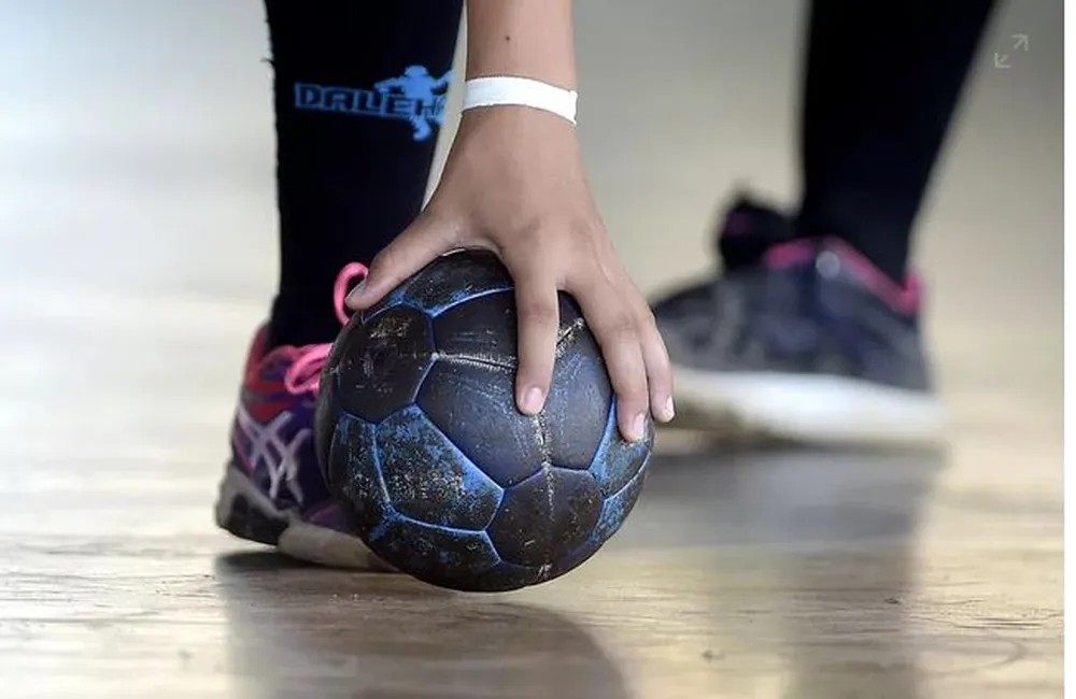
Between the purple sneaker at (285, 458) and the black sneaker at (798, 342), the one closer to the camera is the purple sneaker.
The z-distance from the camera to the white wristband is 1.3 metres.
